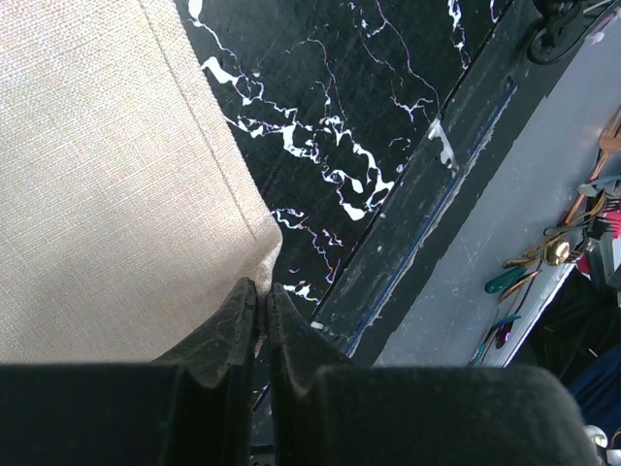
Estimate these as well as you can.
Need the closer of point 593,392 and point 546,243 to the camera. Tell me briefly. Point 546,243 sits closer.
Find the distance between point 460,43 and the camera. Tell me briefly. It's 11.6 in away.
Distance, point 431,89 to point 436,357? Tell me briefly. Roughly 13.1 in in a straight line.
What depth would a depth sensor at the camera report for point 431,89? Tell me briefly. Estimated at 11.5 in.
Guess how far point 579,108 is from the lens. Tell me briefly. Maybe 18.9 in.
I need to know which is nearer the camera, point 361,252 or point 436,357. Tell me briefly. That's point 361,252.
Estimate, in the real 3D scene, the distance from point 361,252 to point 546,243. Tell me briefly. 14.9 in or so.
